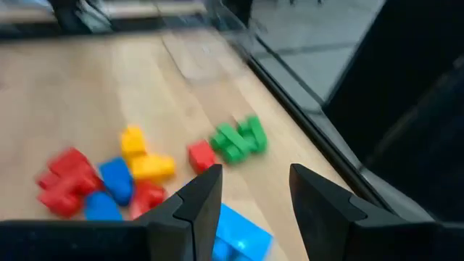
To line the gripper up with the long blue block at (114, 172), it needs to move 0.166 m to the left.
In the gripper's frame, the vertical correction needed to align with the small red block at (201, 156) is 0.099 m down.
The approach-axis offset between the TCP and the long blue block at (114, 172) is 0.170 m.
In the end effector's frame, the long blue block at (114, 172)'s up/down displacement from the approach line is 0.102 m down.
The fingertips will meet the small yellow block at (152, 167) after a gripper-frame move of 0.122 m to the left, 0.101 m down and 0.185 m forward.
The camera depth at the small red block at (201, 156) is 0.341 m.
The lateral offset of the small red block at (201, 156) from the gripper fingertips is 0.057 m to the left.
